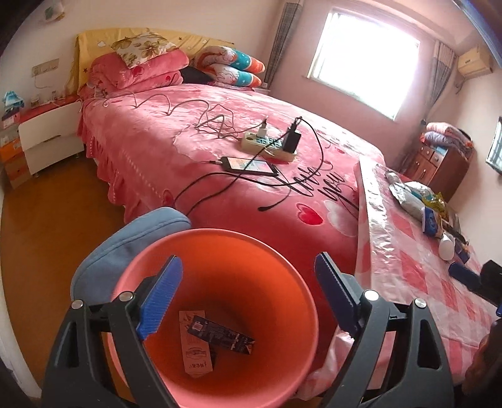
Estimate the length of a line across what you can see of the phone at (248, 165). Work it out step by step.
True span ~ 13.9 cm
Edge pixels: (221, 163), (277, 169)
Span in the image = sqrt((277 - 221)**2 + (169 - 163)**2) = 56 px
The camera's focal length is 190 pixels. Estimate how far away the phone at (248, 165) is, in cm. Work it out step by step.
Depth = focal length * true span / span in the image = 190 * 13.9 / 56 = 47.2 cm
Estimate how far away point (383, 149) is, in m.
2.119
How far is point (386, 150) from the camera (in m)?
2.091
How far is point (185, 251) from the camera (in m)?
0.225
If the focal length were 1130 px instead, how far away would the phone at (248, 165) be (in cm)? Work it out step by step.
Depth = focal length * true span / span in the image = 1130 * 13.9 / 56 = 280.5 cm
